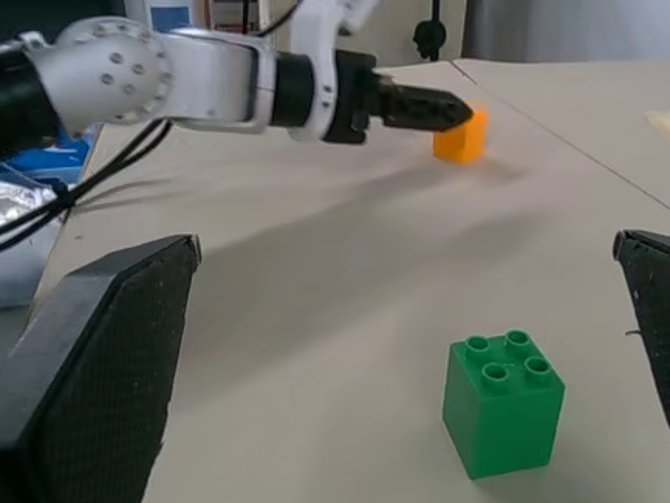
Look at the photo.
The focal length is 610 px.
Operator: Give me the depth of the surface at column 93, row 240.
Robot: 365 mm
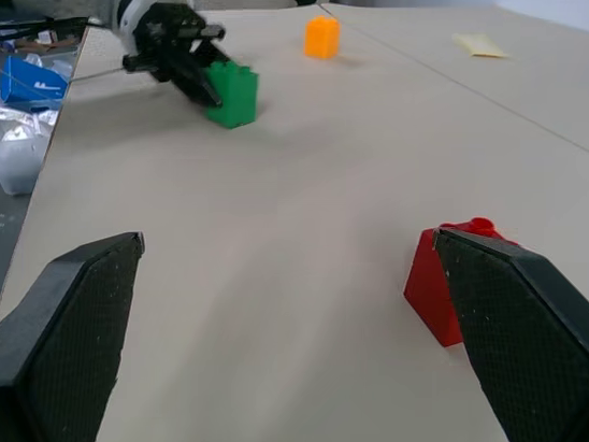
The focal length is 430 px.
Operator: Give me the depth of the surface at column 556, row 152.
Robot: 329 mm
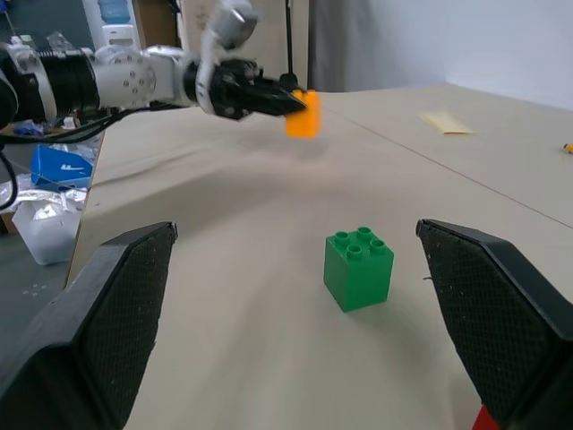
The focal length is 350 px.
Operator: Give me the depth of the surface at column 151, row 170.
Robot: 418 mm
